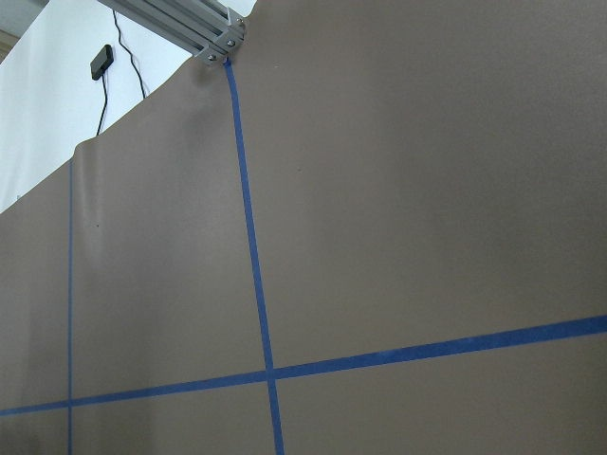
depth from camera for the point at (1, 302)
(in cm) Round it. -> 85
From the camera's point of view, is the point at (514, 153) or the point at (383, 81) farther away? -> point at (383, 81)
depth check: the point at (597, 28) vs the point at (49, 196), which is farther -> point at (49, 196)
Please tell me whether the point at (455, 264) or the point at (211, 144) is farther from the camera. -> point at (211, 144)
Tell me the distance between the point at (383, 81) and the point at (1, 302). (in cm) Round it. -> 86
